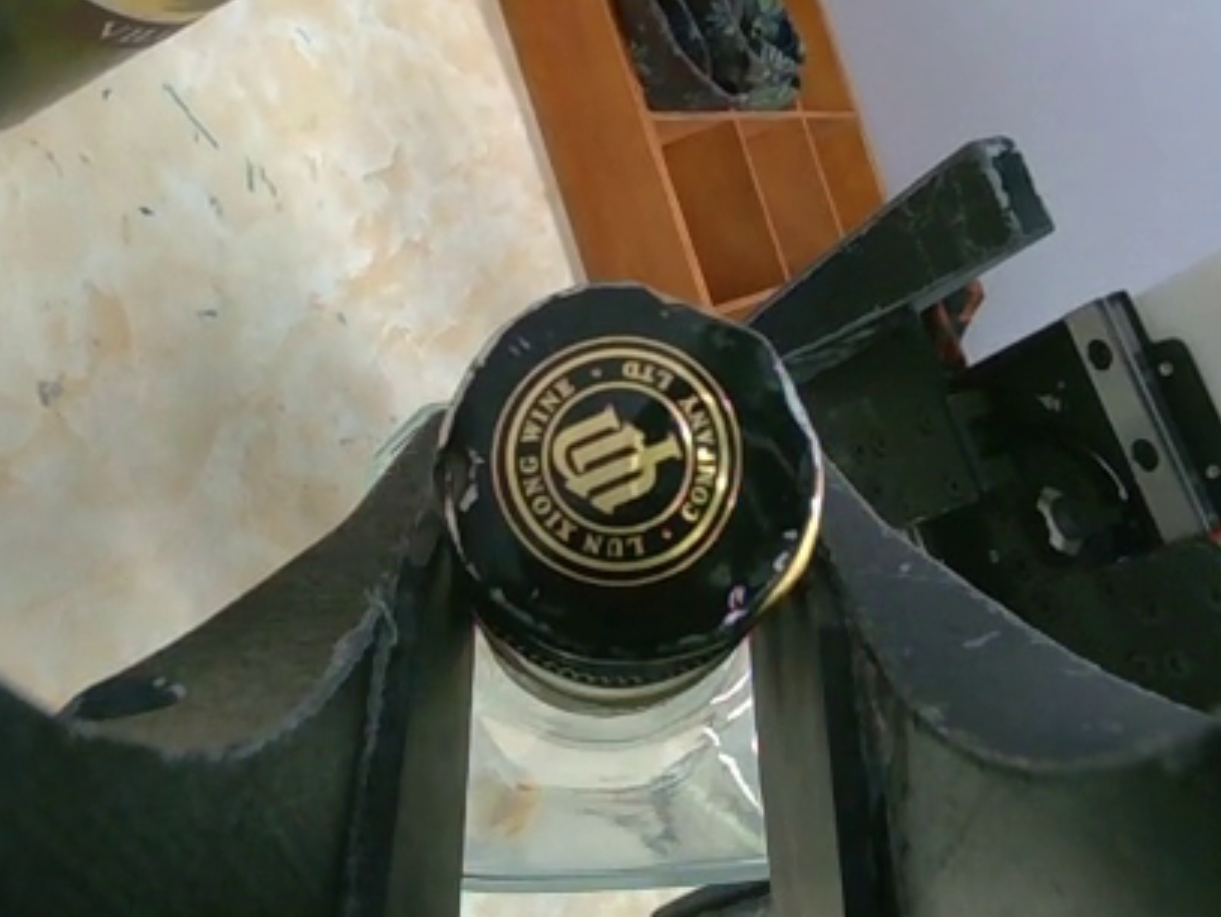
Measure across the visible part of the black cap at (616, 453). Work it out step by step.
Real size ≈ 2.9 cm
Endpoints: (554, 298), (704, 672)
Size in the image = √((704 - 554)² + (672 - 298)²) = 403 px
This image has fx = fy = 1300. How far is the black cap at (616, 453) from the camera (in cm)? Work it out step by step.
Distance from the camera = focal length · real size / size in the image = 1300 · 2.9 / 403 = 9.4 cm
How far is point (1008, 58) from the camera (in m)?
0.717
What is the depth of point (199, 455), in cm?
35.9
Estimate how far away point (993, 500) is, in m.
0.283
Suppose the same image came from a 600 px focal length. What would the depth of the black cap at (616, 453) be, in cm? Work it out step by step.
Distance from the camera = focal length · real size / size in the image = 600 · 2.9 / 403 = 4.3 cm
